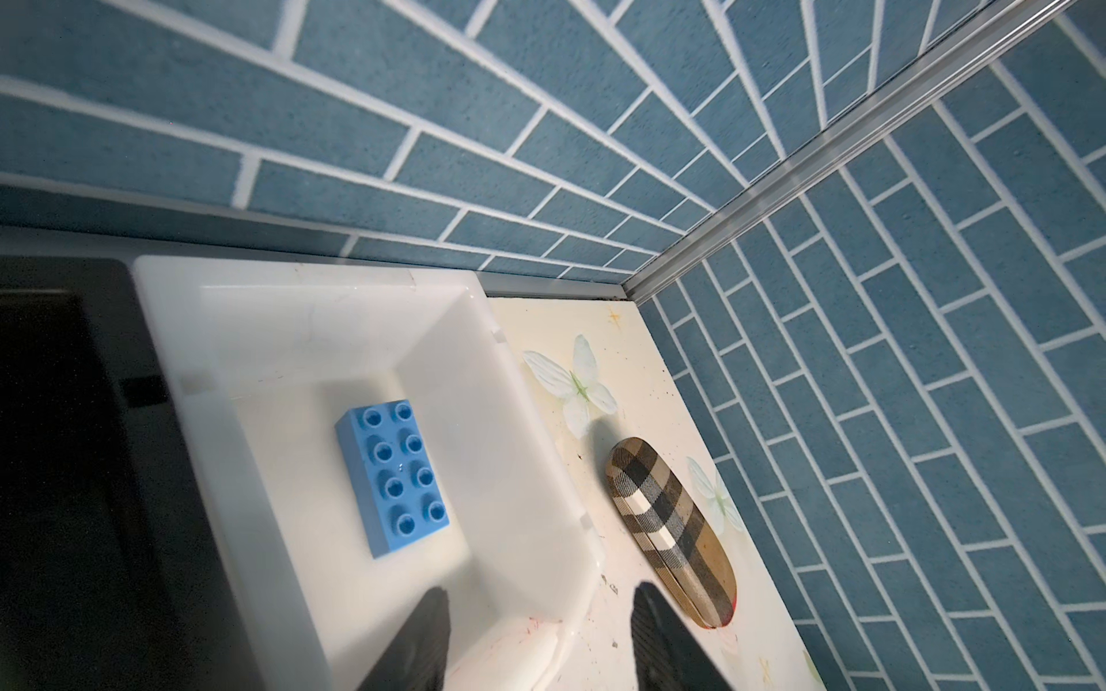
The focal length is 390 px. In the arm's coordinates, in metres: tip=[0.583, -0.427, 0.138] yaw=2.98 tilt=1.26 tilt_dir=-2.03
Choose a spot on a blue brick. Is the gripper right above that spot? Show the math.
Blue brick: pixel (401, 507)
Going straight down, the gripper lands at: (355, 634)
Offset right in the image ≈ 0.000 m
Offset up in the image ≈ 0.045 m
Image right, in the arm's axes = (cos(yaw), sin(yaw)) = (cos(2.98), sin(2.98)) = (-0.987, 0.161)
Image up, in the arm's axes = (-sin(yaw), cos(yaw)) = (-0.161, -0.987)
Move = offset right · image right + offset up · image up = 0.000 · (-0.987, 0.161) + 0.045 · (-0.161, -0.987) = (-0.007, -0.044) m
New position = tip + move = (0.583, -0.427) + (-0.007, -0.044) = (0.576, -0.471) m
Distance to move = √((-0.007)² + (-0.044)²) = 0.045 m
Lined up (within 0.02 m)? 0.045 ≥ 0.02, so no
